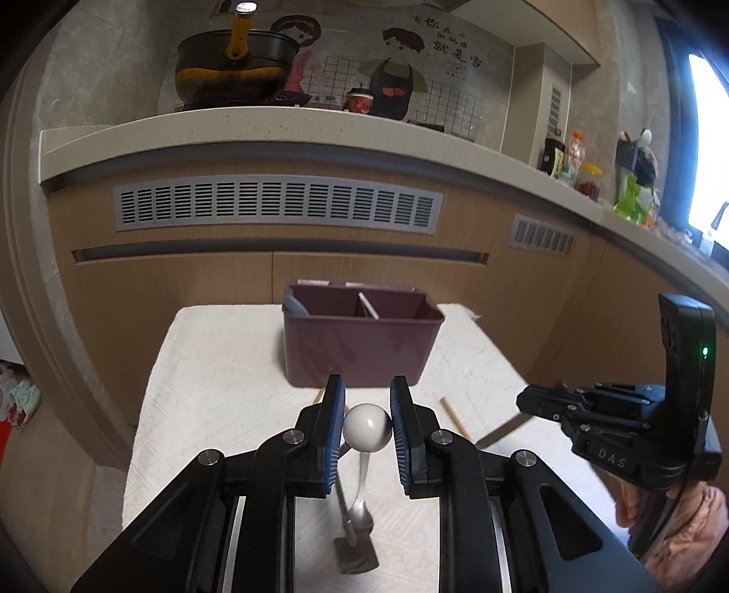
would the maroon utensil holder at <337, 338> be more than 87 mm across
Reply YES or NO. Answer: YES
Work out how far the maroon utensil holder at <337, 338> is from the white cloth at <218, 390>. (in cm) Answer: The direct distance between the maroon utensil holder at <337, 338> and the white cloth at <218, 390> works out to 16.4 cm.
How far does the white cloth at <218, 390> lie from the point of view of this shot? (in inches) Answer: Seen from the camera, the white cloth at <218, 390> lies at a depth of 11.8 in.
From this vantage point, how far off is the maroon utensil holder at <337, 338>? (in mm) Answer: The z-distance from the camera to the maroon utensil holder at <337, 338> is 305 mm.
